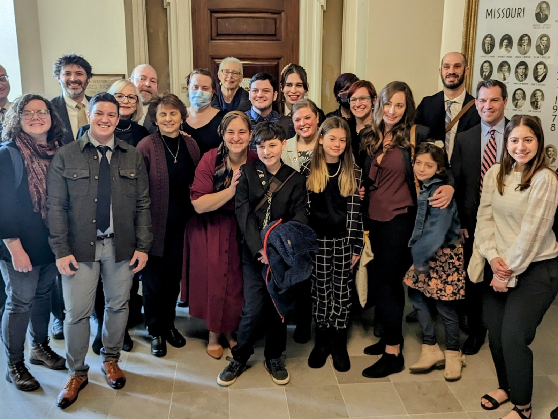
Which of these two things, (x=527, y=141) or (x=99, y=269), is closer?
(x=527, y=141)

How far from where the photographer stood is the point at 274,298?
2.63 m

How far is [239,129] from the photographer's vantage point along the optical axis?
2652 mm

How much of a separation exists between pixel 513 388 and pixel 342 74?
6.47 ft

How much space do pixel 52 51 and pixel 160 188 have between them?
8.87ft

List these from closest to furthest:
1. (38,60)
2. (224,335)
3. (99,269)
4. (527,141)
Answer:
(527,141), (99,269), (224,335), (38,60)

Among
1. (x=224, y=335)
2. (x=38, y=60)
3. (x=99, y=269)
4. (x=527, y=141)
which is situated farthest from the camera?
(x=38, y=60)

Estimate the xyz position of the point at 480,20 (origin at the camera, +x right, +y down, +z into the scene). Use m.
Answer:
(1.53, -1.43, 3.98)

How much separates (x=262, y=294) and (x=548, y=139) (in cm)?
239

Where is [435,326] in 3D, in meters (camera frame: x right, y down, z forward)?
(0.94, 0.71, 3.20)

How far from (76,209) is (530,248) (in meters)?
1.97

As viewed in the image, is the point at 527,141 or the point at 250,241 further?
the point at 250,241

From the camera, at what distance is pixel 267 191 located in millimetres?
2616

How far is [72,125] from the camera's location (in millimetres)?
3083

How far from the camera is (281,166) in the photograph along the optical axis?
2633mm

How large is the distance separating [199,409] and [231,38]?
357 centimetres

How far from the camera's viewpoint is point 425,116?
3242 millimetres

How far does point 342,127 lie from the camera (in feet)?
8.52

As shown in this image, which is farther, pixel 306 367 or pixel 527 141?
pixel 306 367

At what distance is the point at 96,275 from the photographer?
2559 millimetres

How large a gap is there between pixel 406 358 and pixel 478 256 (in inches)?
32.9

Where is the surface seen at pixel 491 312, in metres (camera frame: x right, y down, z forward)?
(0.97, 0.47, 2.40)

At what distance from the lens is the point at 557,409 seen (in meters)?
2.43
